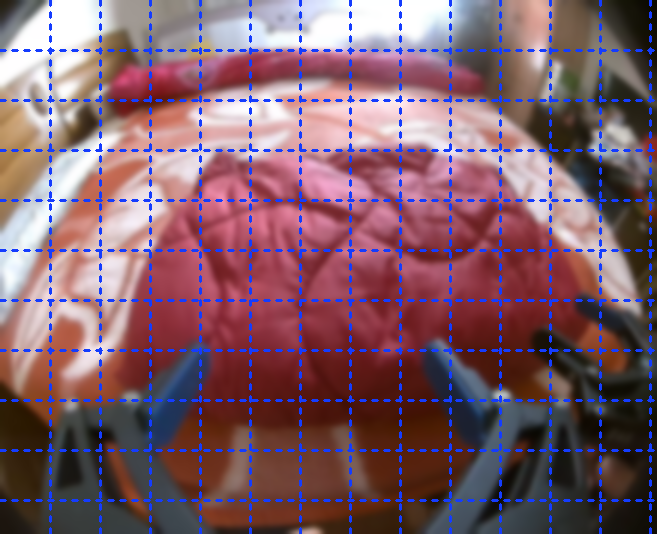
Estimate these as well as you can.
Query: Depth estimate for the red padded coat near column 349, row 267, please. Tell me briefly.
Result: About 18.1 cm from the camera.
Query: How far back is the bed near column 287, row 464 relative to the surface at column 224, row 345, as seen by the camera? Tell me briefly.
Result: by 3.5 cm
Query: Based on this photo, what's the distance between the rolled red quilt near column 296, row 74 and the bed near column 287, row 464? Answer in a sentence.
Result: I'd say 114.1 cm.
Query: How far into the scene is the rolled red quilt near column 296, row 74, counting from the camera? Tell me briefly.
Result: Roughly 79.4 cm.
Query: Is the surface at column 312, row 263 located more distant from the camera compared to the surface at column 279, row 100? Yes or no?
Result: No
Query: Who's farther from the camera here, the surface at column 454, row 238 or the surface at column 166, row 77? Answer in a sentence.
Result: It would be the surface at column 166, row 77.
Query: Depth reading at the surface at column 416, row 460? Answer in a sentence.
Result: The camera is 18.1 cm from the surface at column 416, row 460.
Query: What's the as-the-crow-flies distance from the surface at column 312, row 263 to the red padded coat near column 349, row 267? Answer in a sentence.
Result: My estimate is 2.7 cm.
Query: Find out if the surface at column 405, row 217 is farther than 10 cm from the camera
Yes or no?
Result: Yes
